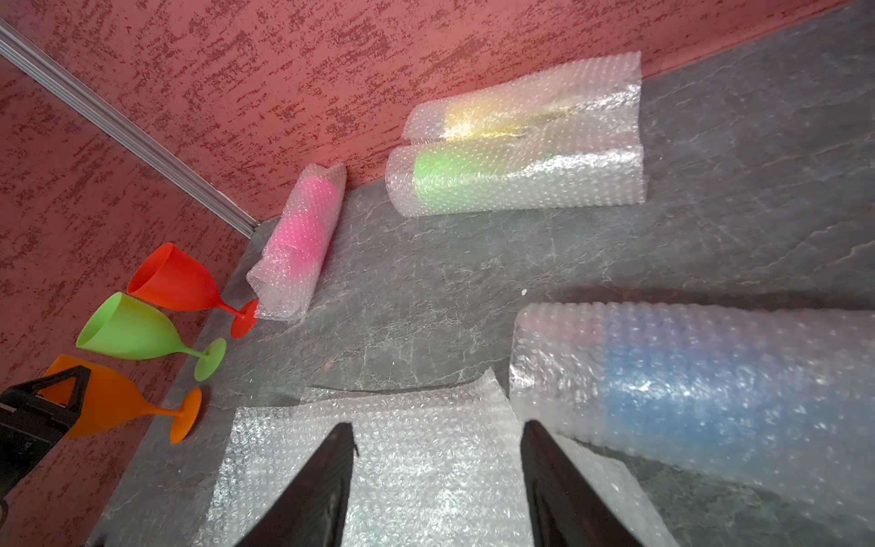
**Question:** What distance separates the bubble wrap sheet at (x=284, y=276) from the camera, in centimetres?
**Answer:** That's 45.1 cm.

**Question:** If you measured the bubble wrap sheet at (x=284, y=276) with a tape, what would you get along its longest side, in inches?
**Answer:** It comes to about 11.1 in.

